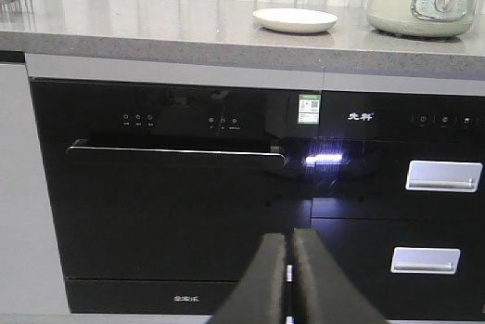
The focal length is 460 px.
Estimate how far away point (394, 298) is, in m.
1.20
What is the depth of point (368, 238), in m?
1.11
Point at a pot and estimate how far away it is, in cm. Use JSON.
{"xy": [431, 6], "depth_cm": 98.9}
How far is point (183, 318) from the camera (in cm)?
119.8
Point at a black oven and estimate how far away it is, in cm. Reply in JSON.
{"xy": [431, 194], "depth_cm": 106.2}
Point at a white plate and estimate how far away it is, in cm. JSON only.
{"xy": [325, 21], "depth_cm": 109.1}
